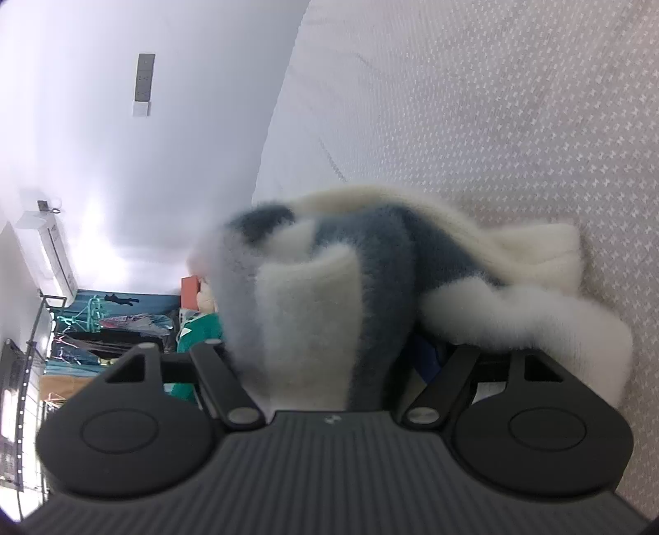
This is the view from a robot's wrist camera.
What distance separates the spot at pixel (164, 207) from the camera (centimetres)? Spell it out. One hundred sixty-three centimetres.
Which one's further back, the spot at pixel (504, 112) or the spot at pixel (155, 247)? The spot at pixel (155, 247).
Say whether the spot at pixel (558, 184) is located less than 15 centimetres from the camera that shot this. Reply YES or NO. YES.
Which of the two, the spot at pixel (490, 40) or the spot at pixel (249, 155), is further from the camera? The spot at pixel (249, 155).
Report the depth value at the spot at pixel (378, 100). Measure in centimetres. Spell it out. Twenty-four centimetres.
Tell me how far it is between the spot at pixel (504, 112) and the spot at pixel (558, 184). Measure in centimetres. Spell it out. Five centimetres.
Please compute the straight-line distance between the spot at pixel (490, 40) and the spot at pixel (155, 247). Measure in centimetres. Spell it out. Two hundred thirteen centimetres.
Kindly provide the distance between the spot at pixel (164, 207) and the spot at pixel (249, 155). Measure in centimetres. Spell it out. Sixty-two centimetres.
